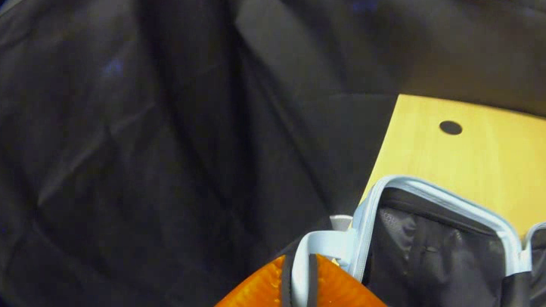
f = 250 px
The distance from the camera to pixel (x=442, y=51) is 22.4 centimetres.
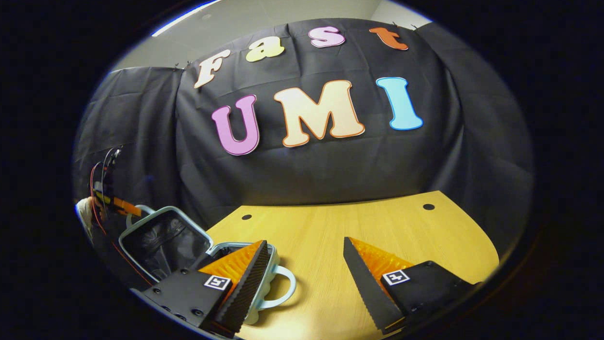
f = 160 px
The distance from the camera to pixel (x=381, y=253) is 10.5 centimetres.
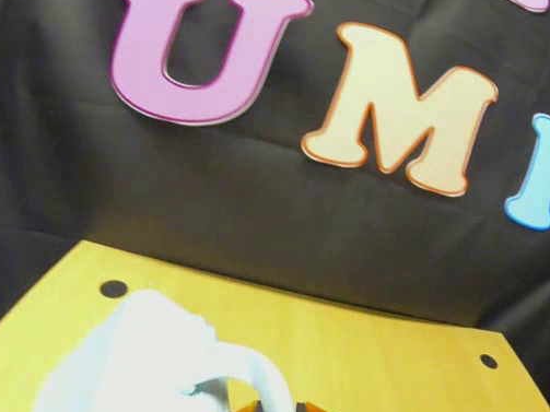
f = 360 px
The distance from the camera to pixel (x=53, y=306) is 47.1 centimetres.
